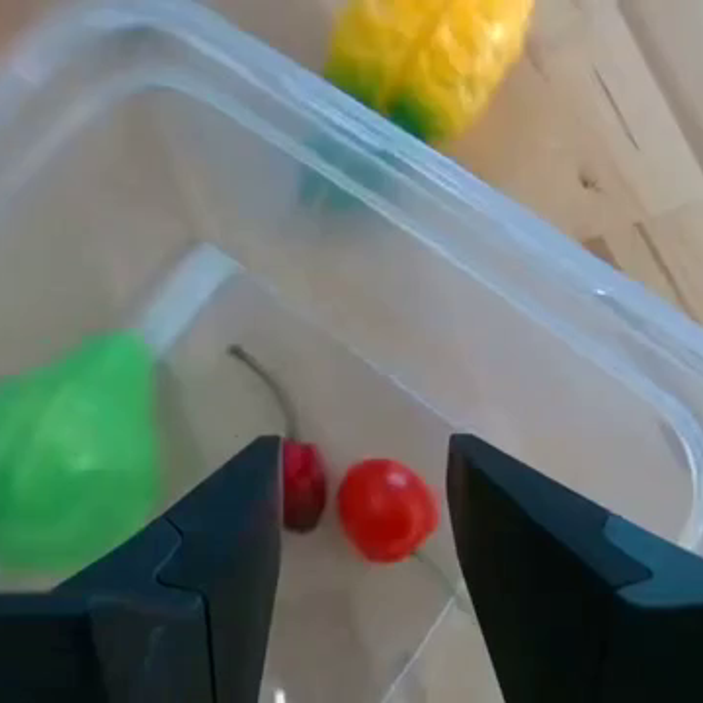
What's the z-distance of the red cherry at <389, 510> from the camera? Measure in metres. 0.158 m
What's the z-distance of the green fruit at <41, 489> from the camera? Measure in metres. 0.139 m
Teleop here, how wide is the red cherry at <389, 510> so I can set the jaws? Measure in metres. 0.025 m
